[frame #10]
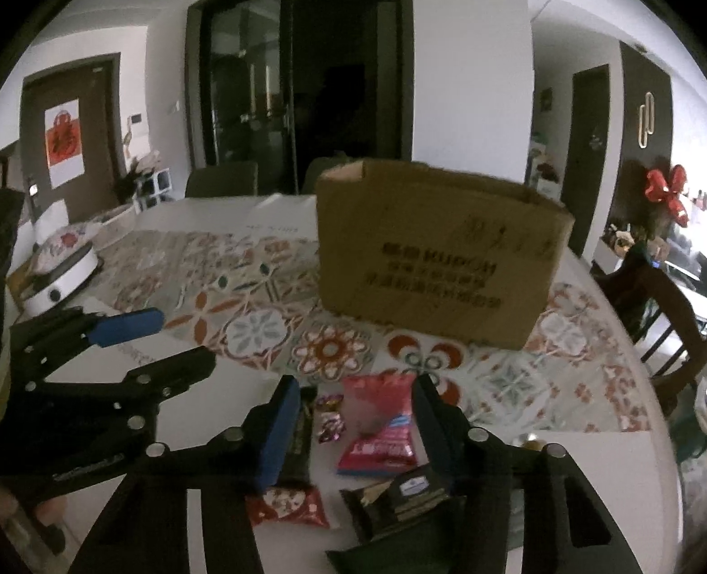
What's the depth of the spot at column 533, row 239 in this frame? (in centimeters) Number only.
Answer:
19
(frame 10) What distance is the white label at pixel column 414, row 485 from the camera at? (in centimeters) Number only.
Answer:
14
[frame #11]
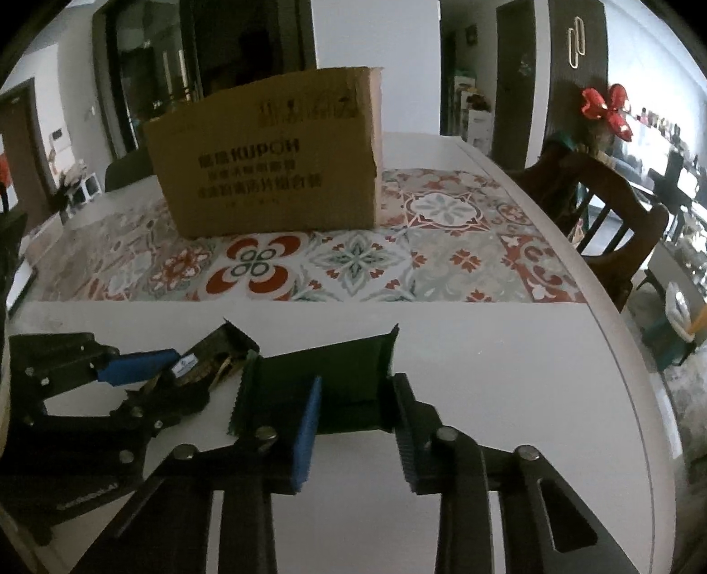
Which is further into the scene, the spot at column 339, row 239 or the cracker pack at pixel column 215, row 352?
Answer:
spot at column 339, row 239
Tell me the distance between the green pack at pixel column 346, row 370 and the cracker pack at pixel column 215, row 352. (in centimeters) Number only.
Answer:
9
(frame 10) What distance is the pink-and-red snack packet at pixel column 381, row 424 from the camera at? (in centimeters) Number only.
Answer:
17
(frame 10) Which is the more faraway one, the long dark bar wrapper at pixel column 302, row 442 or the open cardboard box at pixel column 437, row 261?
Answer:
open cardboard box
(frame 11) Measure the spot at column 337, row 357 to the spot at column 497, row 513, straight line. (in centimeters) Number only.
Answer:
11
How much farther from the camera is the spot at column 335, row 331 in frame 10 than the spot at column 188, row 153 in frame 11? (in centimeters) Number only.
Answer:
8
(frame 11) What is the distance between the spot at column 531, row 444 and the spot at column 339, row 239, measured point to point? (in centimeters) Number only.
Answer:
22
